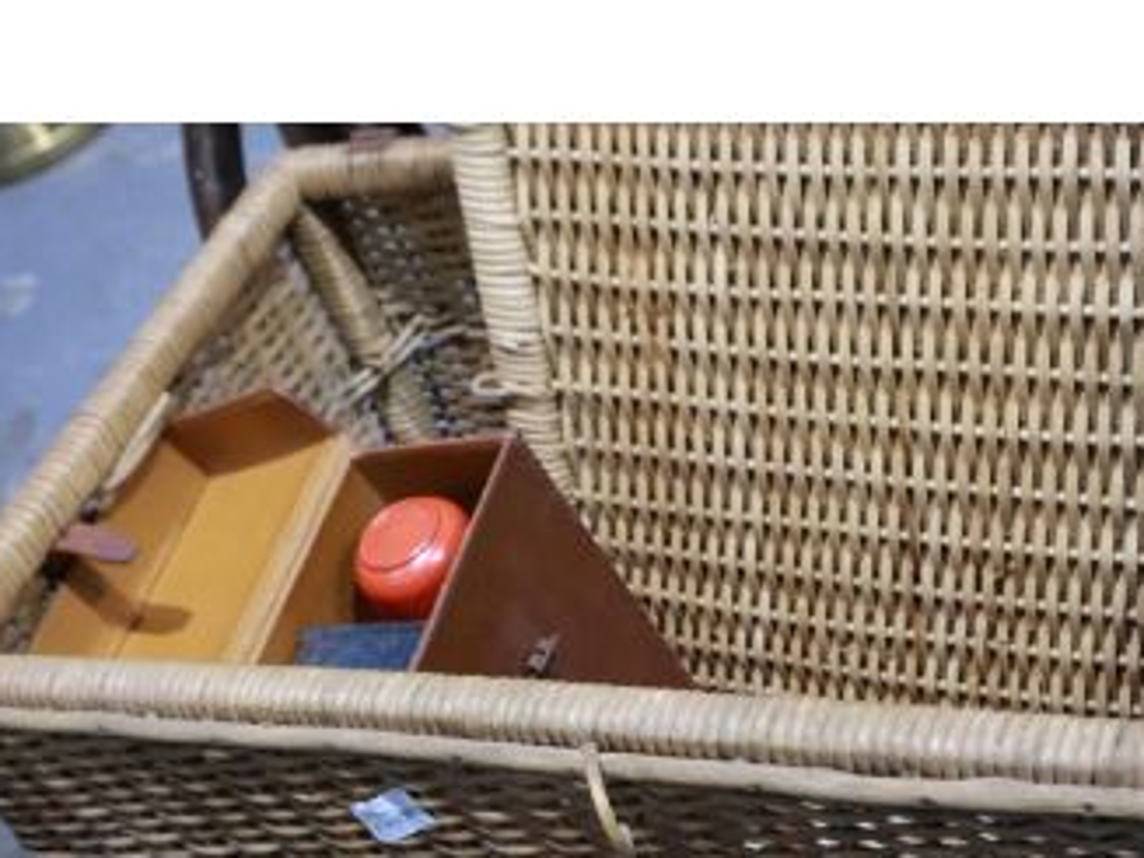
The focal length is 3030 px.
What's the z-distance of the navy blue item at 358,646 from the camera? 1.26 m
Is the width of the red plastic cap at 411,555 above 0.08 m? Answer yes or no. No
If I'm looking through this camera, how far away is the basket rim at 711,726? 1.02 m
